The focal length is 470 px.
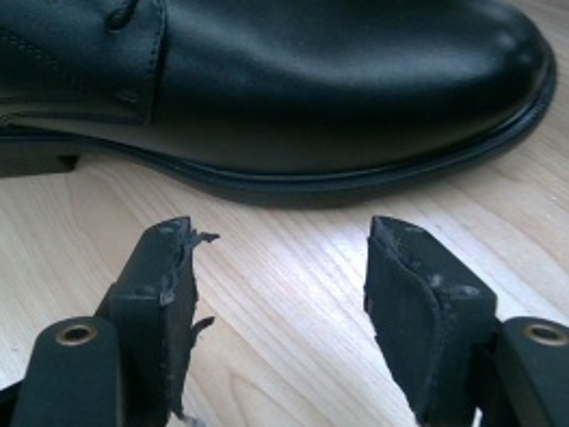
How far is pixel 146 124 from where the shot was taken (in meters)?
0.16

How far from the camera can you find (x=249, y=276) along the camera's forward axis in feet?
0.61

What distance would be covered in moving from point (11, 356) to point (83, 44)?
0.422ft

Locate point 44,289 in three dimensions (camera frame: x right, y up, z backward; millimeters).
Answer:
(-104, -33, -195)

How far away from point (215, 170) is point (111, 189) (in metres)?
0.06

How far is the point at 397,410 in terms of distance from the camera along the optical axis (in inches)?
6.22

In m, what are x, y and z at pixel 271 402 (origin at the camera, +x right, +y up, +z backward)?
(-0.005, -0.067, -0.164)

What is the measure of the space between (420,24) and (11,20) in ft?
0.43

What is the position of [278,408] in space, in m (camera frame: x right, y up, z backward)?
(-0.003, -0.068, -0.163)

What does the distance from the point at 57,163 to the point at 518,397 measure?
8.14 inches

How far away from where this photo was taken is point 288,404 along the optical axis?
0.534ft

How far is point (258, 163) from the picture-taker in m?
0.17

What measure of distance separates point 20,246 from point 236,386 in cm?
12.1

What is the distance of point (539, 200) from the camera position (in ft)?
0.60

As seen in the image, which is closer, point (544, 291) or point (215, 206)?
point (544, 291)

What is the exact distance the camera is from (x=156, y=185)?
0.21 meters

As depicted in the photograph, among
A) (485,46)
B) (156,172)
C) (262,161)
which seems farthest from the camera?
(156,172)

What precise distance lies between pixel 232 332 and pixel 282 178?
6.1 centimetres

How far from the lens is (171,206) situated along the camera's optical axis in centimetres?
20.3

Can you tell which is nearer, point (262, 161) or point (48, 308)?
point (262, 161)

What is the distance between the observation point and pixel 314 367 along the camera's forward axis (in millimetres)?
167

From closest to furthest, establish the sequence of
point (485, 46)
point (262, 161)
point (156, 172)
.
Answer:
point (485, 46)
point (262, 161)
point (156, 172)

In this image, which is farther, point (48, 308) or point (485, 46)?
point (48, 308)
